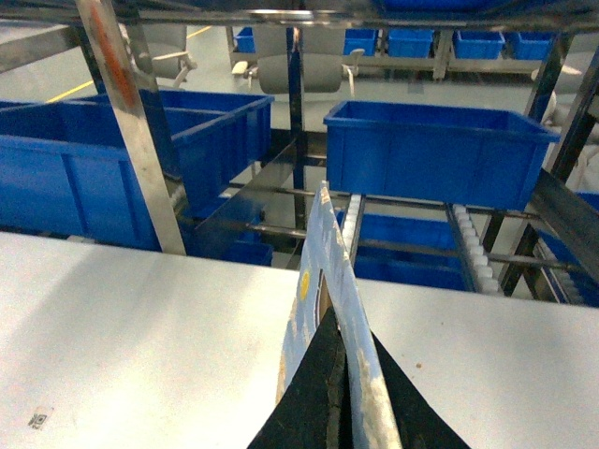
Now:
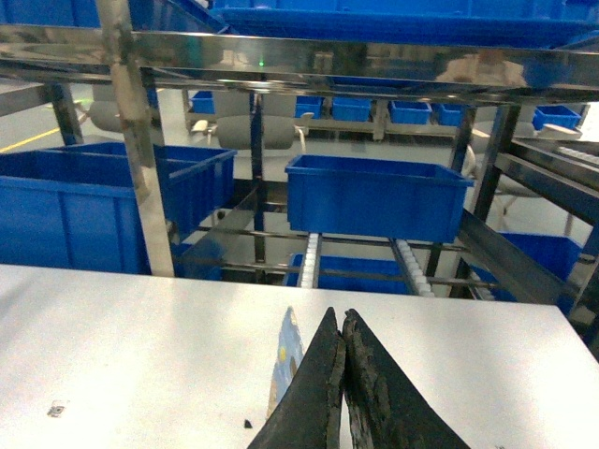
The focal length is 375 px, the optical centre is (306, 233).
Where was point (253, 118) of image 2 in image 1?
[291, 57]
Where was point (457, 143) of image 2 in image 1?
[539, 83]
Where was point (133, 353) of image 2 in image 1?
[130, 350]
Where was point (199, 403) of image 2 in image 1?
[195, 424]
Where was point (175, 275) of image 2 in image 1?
[186, 252]
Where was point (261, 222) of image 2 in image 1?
[301, 177]
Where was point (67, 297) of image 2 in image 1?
[70, 276]
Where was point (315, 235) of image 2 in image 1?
[358, 197]
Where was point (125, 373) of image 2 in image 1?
[118, 376]
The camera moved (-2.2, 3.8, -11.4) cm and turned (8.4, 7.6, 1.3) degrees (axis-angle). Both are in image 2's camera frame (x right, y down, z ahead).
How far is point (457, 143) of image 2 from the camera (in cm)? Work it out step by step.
Same point in image 1: (539, 83)
Lens distortion: small
Corrected for the turn = (539, 83) rotated by (-8.4, -7.6, -1.3) degrees = (464, 147)
Shift in x = 464 - 457 = 7 px, too small to triangulate
Depth ~ 111.2 cm
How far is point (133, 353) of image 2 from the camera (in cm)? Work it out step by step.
Same point in image 1: (130, 350)
Lens distortion: small
Corrected for the turn = (130, 350) rotated by (-8.4, -7.6, -1.3) degrees = (55, 431)
Shift in x = 55 - 133 = -78 px
Pixels from centre = 55 - 306 = -251 px
Depth = (focal length * move right - pixels from centre * move ahead) / shift = (375 * (-2.2) - (-251) * (-11.4)) / (-78) = (-825 - 2861.4) / (-78) = -3686.4 / (-78) = 47.3 cm
